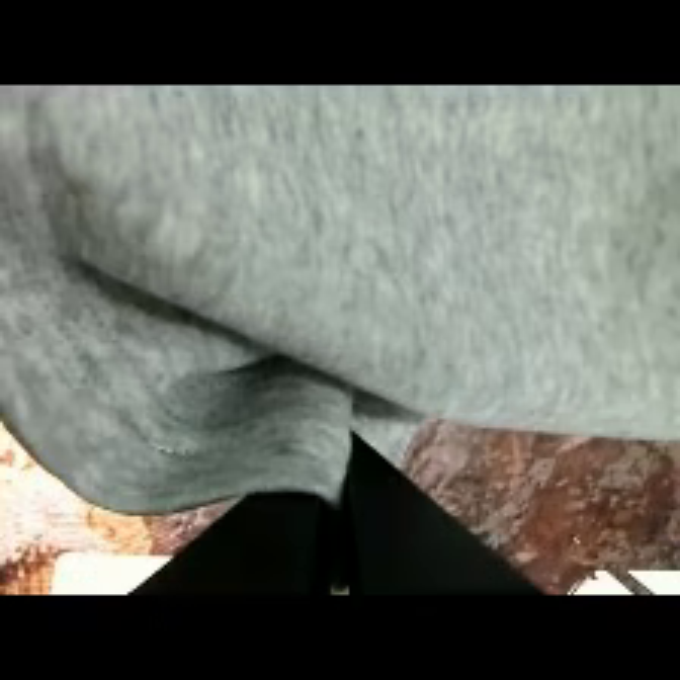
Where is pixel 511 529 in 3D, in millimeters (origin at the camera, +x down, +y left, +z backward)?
(51, -56, -209)

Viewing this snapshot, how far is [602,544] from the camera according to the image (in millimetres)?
222

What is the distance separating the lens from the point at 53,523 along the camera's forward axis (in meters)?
0.160

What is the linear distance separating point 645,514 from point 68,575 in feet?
0.550

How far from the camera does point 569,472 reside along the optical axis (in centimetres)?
21.0

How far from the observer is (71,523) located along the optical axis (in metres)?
0.161

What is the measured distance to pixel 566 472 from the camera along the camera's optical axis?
0.687ft

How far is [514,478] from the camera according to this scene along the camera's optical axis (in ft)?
0.669

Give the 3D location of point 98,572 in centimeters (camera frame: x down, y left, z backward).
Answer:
(5.0, 5.0, -16.6)

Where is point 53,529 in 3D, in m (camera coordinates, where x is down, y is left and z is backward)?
(0.039, 0.058, -0.160)

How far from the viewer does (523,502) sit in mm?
208

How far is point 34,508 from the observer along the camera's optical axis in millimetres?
157

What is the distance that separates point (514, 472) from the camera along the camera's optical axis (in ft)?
0.666
